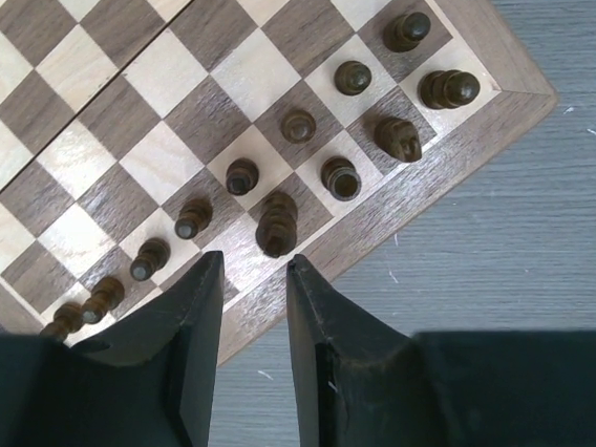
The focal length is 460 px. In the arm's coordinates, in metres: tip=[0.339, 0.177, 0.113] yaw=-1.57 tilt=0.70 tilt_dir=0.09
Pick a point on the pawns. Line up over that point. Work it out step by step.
Pawns: at (192, 216)
Going straight down, the gripper lands at: (257, 245)
Offset right in the picture ≈ -0.031 m
Offset up in the picture ≈ 0.004 m
Picture right, in the arm's axes = (cos(yaw), sin(yaw)) = (cos(-1.57), sin(-1.57)) = (0.001, -1.000)
Picture up, in the arm's axes = (-sin(yaw), cos(yaw)) = (1.000, 0.001)
Move = offset right × picture right + offset up × picture up = -0.031 × (0.001, -1.000) + 0.004 × (1.000, 0.001) = (0.004, 0.031) m
New position = tip + move = (0.339, 0.177) + (0.004, 0.031) = (0.343, 0.208) m
Length of the move = √(0.004² + 0.031²) = 0.031 m
Already lined up (within 0.02 m)? 0.031 ≥ 0.02, so no
